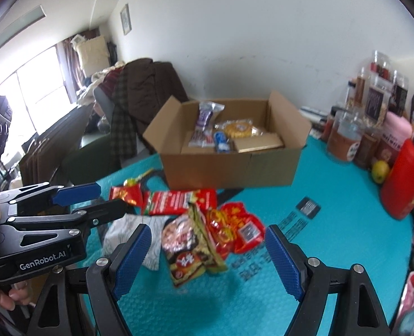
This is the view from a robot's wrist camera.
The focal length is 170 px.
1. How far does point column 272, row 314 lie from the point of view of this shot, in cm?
14.0 cm
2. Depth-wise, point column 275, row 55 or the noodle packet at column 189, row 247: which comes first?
the noodle packet at column 189, row 247
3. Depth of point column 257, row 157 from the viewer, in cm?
25.0 cm
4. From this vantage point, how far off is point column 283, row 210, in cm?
25.9 cm
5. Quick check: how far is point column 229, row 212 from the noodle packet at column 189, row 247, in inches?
3.8 in
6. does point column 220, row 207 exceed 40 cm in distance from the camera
no
